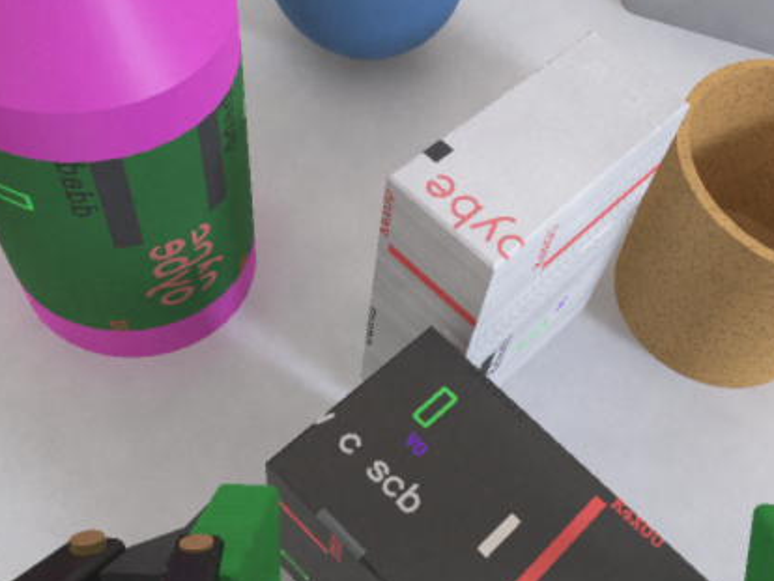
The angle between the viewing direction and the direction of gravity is 32°.
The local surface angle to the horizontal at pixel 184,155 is 90°.
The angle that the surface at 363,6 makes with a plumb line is 12°.
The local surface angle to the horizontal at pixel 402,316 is 90°.
